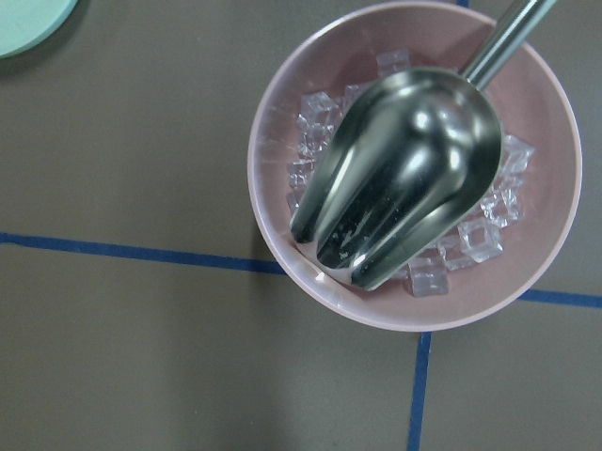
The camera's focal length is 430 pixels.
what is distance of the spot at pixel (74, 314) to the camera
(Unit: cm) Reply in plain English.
Measured from the camera, the spot at pixel (74, 314) is 35.5 cm away.
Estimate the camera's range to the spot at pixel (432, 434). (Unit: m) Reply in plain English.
Measured from the camera, the spot at pixel (432, 434) is 0.352 m away.
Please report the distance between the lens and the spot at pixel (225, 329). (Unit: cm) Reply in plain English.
The spot at pixel (225, 329) appears at a camera distance of 35.5 cm.
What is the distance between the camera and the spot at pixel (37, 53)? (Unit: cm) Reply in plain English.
The spot at pixel (37, 53) lies at roughly 35.8 cm from the camera.
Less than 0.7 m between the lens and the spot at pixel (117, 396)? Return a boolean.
true
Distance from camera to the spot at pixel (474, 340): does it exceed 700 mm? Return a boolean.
false
